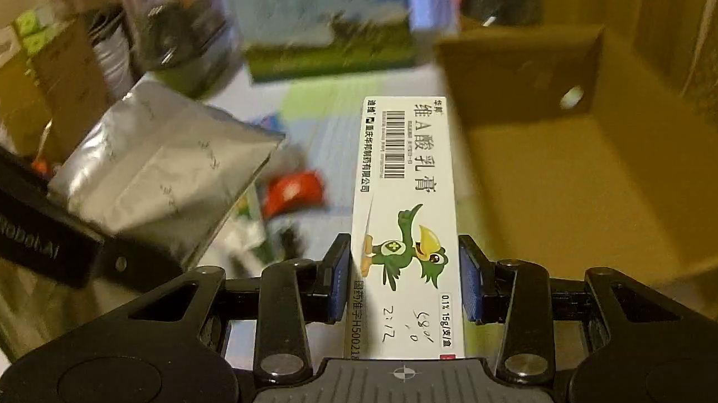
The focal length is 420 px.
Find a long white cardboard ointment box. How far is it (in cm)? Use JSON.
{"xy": [406, 308], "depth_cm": 12.2}
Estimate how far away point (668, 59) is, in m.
0.861
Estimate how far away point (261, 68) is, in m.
0.645
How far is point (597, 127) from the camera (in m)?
0.507
